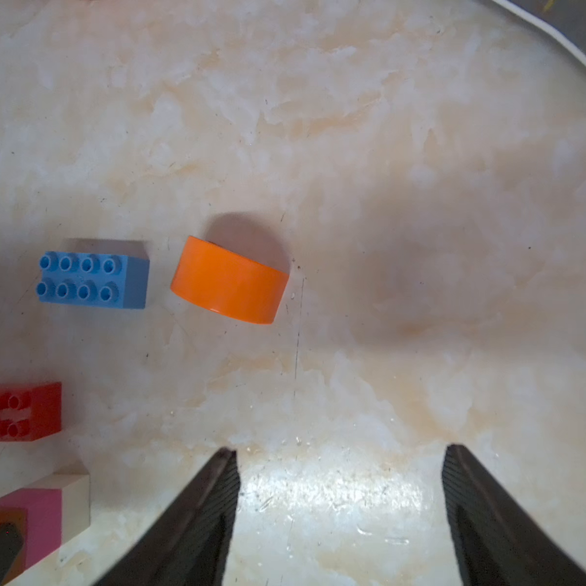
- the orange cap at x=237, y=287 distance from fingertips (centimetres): 11
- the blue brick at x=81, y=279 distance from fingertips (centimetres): 21
